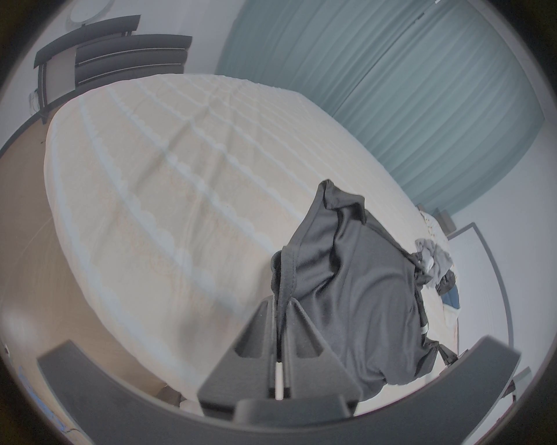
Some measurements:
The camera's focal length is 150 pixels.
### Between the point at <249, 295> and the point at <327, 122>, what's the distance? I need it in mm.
Around 977 mm, point to point.

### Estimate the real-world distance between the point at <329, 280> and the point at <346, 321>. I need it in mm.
I get 60 mm.

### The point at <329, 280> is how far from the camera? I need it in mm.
Depth: 183 mm.

